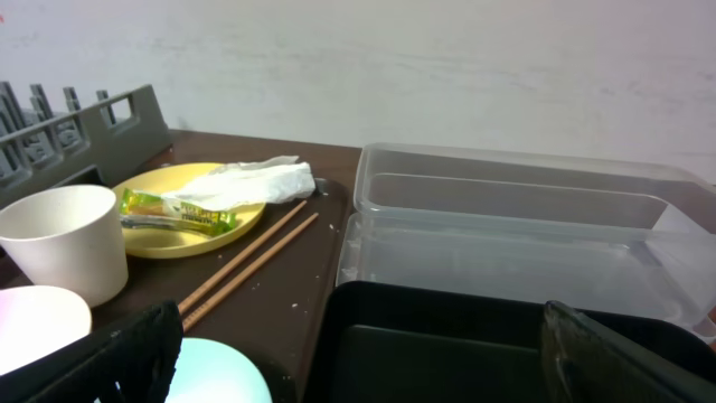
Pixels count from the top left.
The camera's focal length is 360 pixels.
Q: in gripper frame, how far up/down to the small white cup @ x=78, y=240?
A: In the gripper frame, the vertical correction needed to align with the small white cup @ x=78, y=240 is 0.062 meters down.
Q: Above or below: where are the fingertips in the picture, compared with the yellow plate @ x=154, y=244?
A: The fingertips appear below the yellow plate @ x=154, y=244 in the picture.
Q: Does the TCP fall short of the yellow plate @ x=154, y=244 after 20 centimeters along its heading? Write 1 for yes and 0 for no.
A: 1
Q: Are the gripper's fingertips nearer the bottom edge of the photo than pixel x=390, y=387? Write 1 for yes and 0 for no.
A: 0.
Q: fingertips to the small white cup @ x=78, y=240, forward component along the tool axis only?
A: The small white cup @ x=78, y=240 lies ahead of the gripper tips, along the gripper axis, by 0.148 meters.
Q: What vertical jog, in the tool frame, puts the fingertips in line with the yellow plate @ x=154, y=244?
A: The TCP, moving up or down in the gripper's own frame to center on the yellow plate @ x=154, y=244, needs to go 0.124 meters down.
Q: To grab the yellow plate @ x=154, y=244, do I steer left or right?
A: The side of the gripper that the yellow plate @ x=154, y=244 is on is the left.
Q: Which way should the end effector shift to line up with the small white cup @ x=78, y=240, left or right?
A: To bring the tool in line with the small white cup @ x=78, y=240, nudge it left.
